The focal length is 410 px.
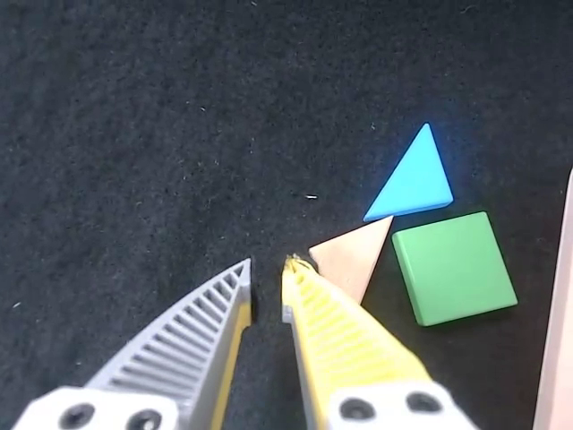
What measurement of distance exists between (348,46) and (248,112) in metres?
0.053

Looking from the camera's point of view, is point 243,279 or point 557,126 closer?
point 243,279

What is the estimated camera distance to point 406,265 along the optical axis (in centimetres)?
14.6

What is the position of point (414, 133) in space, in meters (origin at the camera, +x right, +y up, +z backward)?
(0.056, 0.031, -0.165)

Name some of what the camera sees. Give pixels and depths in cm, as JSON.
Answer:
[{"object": "tan triangle", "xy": [350, 258], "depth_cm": 14.7}]

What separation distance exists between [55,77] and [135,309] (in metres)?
0.106

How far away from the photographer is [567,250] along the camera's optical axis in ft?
0.491

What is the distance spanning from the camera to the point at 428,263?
14.5 centimetres

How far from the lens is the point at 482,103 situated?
0.552ft

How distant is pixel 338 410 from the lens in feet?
0.230

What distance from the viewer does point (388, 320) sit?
148 mm

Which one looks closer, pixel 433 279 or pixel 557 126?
pixel 433 279

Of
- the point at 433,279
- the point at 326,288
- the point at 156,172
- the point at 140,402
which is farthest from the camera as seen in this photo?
the point at 156,172

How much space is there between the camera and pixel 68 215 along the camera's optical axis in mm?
161

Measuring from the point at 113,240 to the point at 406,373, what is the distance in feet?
0.389

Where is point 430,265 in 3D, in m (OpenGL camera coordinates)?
(0.054, -0.020, -0.145)

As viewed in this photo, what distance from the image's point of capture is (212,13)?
18.2 centimetres

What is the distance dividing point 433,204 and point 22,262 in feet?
0.516
